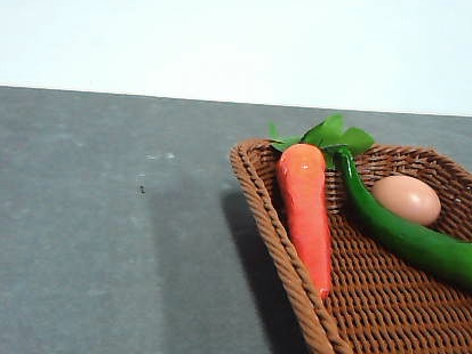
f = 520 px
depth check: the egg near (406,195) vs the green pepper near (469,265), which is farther egg
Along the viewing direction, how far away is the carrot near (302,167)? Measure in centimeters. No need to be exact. 39
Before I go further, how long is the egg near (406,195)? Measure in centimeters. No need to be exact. 6
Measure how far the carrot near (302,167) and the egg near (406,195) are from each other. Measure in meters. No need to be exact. 0.09
